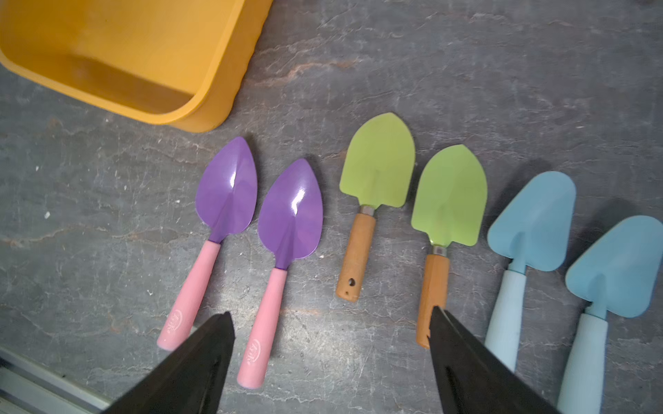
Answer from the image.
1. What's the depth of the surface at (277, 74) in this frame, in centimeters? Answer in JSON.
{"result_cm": 28.2}
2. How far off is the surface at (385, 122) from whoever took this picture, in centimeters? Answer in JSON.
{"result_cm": 26.1}
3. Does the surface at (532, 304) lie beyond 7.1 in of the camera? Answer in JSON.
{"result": true}
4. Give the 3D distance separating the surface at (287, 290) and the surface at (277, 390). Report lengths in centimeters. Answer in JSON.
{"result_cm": 9.9}
